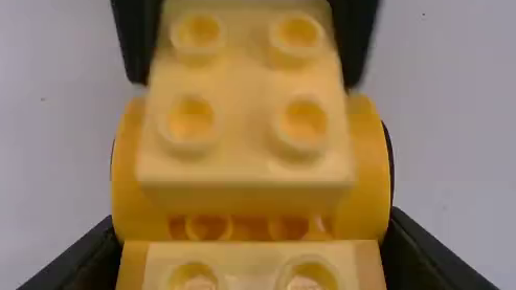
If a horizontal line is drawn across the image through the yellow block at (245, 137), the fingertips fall below it.
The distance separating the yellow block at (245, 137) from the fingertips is 1.6 in.
